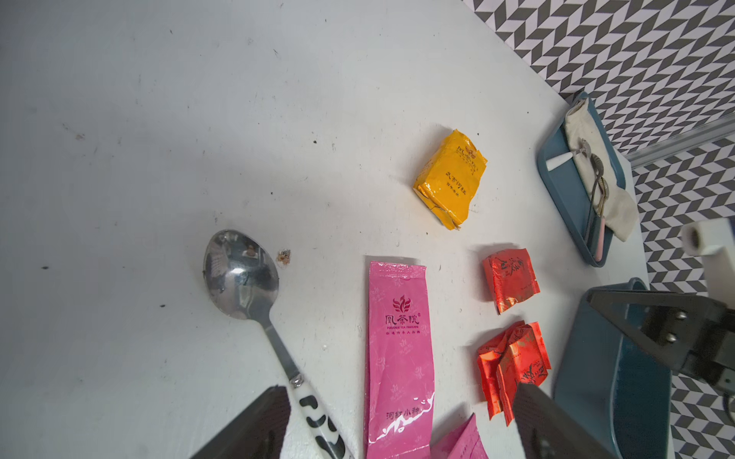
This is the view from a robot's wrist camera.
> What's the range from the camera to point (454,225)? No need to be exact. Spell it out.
two hundred fifty-eight millimetres
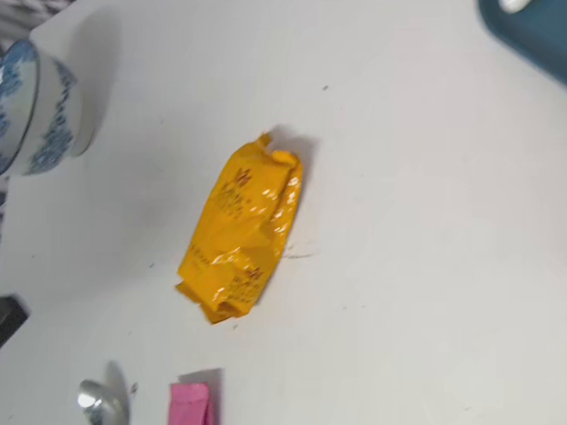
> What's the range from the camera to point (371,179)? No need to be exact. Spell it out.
two hundred ninety-four millimetres
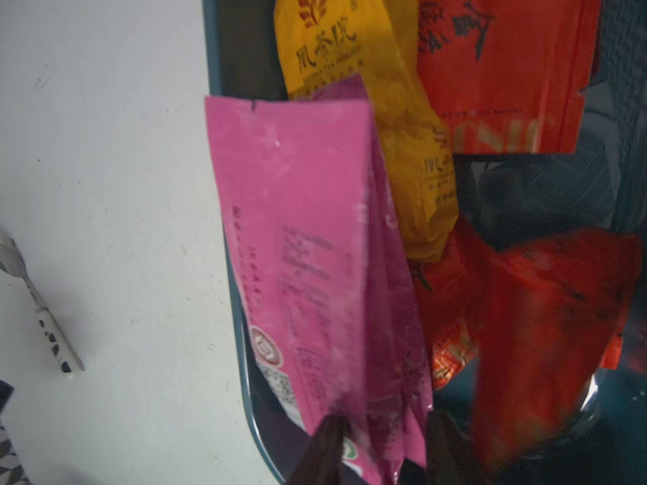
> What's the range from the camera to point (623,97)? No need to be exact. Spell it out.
ninety-six millimetres
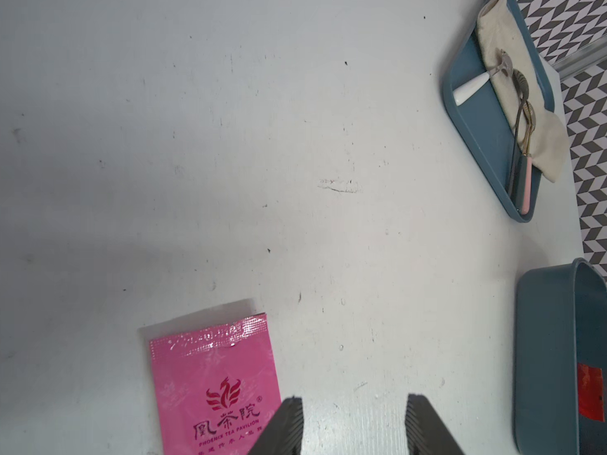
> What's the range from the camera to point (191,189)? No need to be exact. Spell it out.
one hundred sixty-one millimetres
